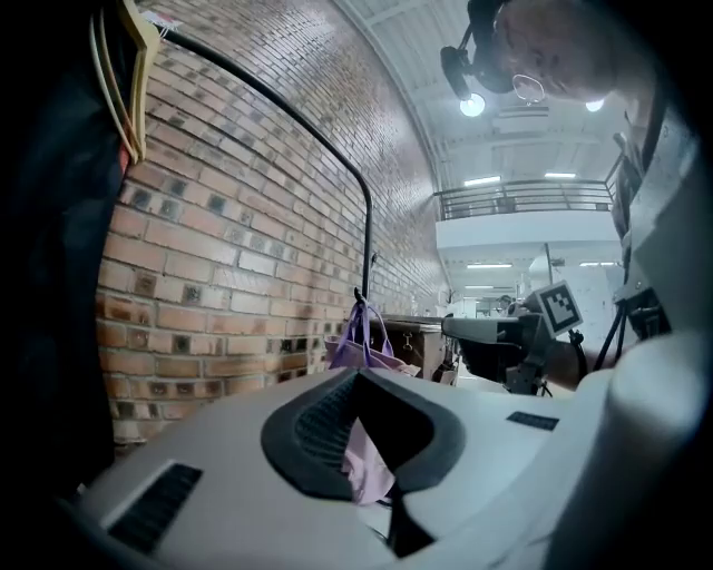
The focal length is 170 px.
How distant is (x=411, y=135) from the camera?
2.502 meters

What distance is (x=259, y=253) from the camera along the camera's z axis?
47.2 centimetres

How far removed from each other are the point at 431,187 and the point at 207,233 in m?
4.786

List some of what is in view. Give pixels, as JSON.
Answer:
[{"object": "backpack", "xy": [362, 345]}]

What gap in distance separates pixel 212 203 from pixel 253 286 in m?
0.267

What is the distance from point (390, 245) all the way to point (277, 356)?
1.128m

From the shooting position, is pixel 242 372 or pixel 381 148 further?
pixel 381 148

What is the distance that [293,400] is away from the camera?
69mm

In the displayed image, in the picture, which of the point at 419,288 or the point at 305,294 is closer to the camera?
the point at 305,294

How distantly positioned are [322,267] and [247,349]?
0.417 m

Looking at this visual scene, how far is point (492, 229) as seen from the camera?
122.04 inches

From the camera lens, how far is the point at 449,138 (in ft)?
12.432

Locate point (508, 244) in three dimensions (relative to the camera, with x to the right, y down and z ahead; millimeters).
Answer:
(3331, -889, 2951)

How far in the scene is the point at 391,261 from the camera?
1342 mm

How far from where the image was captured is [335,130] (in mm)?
755

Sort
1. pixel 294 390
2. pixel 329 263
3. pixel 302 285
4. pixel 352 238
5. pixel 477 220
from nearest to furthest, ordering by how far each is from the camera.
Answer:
pixel 294 390
pixel 302 285
pixel 329 263
pixel 352 238
pixel 477 220

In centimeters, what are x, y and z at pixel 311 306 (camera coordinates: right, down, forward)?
(-18.5, 8.9, 64.6)

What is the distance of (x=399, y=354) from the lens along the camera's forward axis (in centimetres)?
62.7
